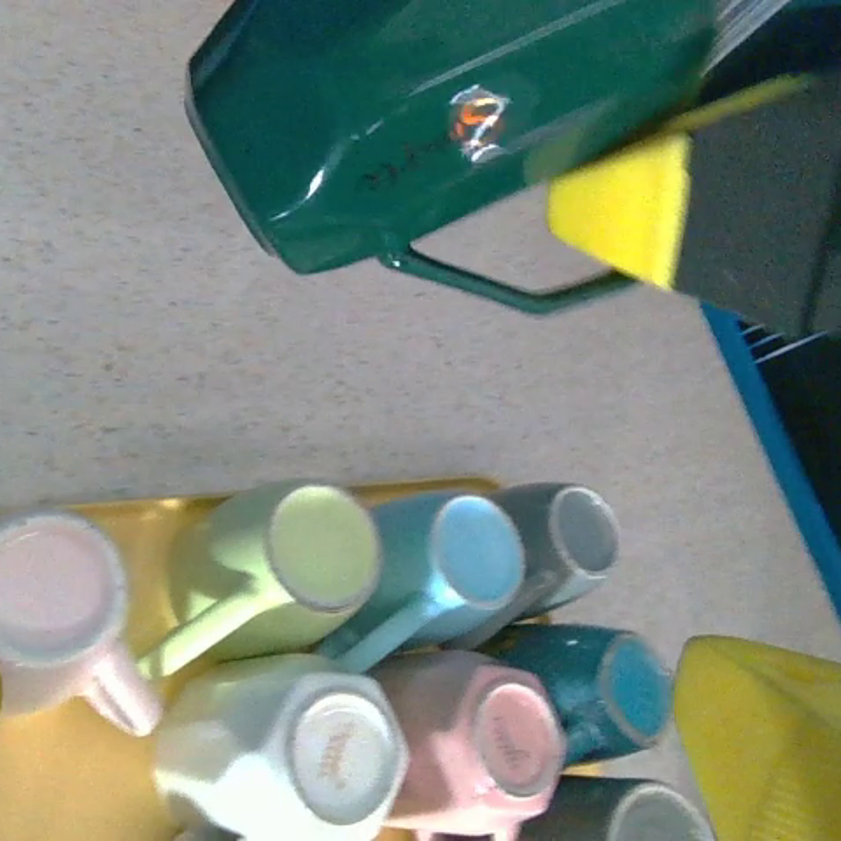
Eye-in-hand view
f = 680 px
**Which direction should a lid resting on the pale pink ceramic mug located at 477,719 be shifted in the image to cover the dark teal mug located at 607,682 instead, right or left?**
Right.

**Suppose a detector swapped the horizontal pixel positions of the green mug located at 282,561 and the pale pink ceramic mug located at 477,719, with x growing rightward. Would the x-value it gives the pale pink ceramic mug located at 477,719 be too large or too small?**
Too small.

